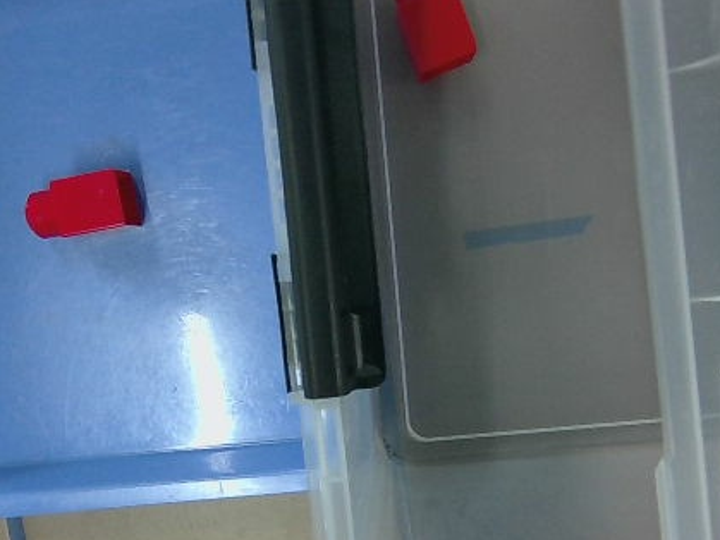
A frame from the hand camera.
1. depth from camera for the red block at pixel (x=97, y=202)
~43.6cm.
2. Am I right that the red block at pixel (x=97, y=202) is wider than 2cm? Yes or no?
Yes.
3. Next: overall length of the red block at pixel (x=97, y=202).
~6.0cm.
